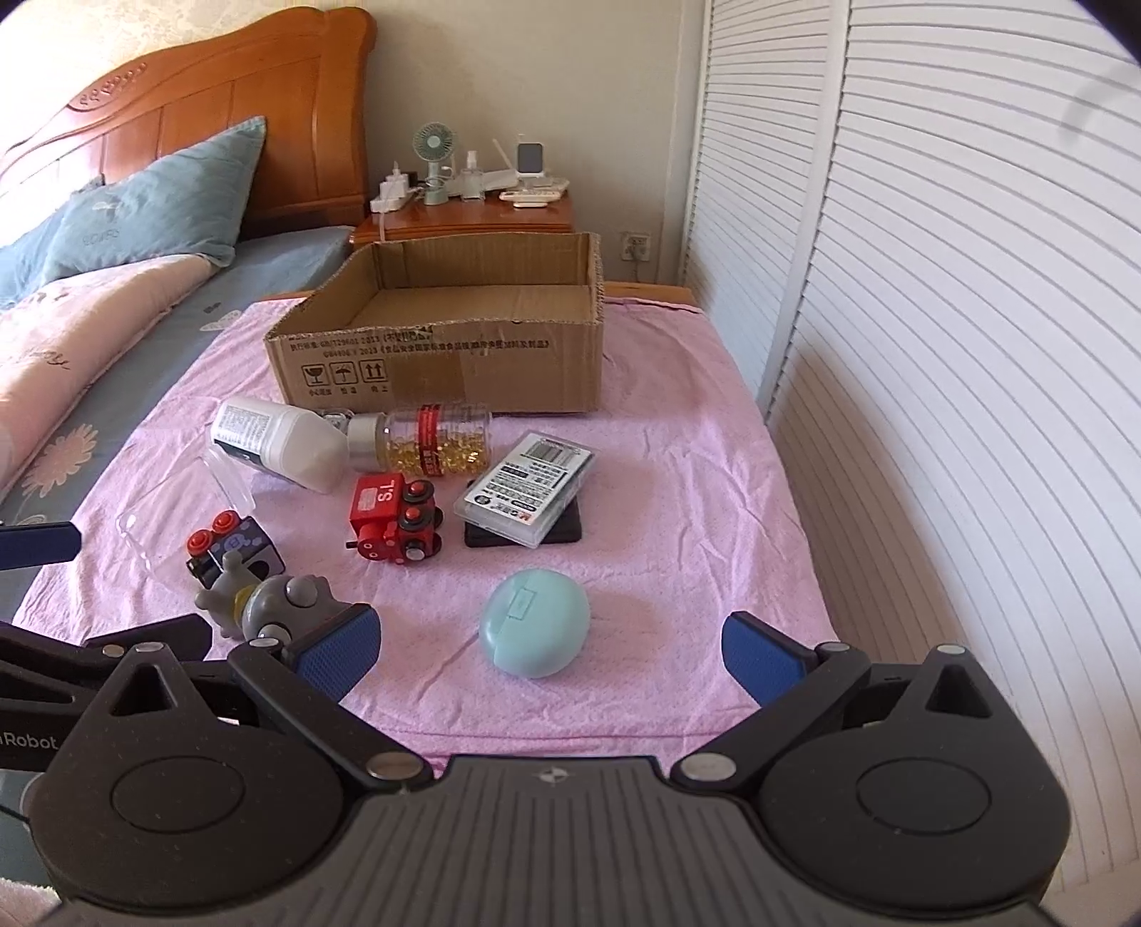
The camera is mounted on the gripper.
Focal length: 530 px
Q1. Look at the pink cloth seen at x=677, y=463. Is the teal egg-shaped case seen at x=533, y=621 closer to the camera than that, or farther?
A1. closer

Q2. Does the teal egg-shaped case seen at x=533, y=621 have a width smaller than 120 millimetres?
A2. yes

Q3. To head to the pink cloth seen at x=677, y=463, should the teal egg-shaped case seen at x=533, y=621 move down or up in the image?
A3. up

